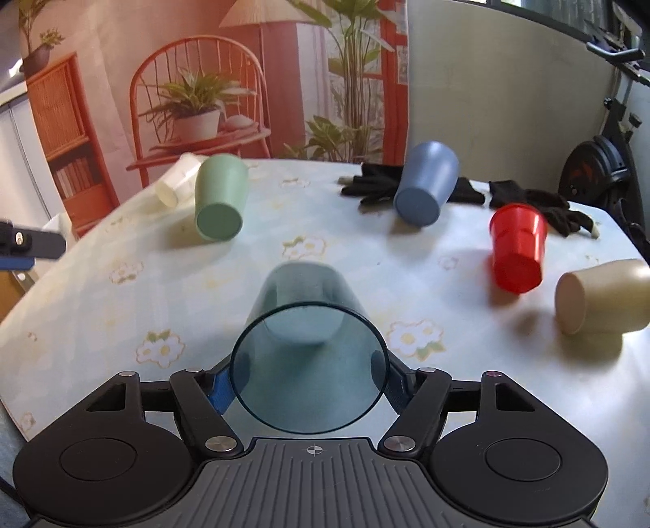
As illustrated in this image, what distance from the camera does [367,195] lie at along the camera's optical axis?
0.371 m

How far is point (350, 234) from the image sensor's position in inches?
12.11

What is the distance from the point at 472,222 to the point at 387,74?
0.762 metres

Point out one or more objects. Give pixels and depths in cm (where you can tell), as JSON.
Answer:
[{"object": "translucent teal cup", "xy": [306, 357]}, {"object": "green cup", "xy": [219, 199], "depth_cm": 28.4}, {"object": "red cup", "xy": [516, 247], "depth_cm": 20.5}, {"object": "beige cup", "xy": [601, 302]}, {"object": "round table", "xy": [122, 243], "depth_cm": 33.2}, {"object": "blue cup", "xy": [426, 187], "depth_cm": 28.1}]

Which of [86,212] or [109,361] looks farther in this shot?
[86,212]

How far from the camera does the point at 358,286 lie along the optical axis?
0.826 feet

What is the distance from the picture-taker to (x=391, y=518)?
37mm

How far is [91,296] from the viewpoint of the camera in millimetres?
261

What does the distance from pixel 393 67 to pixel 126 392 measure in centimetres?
105.3

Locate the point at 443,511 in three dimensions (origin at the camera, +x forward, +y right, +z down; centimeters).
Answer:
(3.7, 2.2, 3.8)

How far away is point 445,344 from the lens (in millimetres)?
201

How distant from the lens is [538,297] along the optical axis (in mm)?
223

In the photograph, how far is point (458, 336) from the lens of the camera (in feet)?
0.672

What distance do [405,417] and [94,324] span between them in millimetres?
284

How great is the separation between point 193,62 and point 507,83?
116.3cm

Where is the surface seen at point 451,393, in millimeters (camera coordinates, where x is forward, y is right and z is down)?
(83, 42, 34)

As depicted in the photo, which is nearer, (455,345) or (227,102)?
(455,345)

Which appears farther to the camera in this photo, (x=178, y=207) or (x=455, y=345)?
(x=178, y=207)
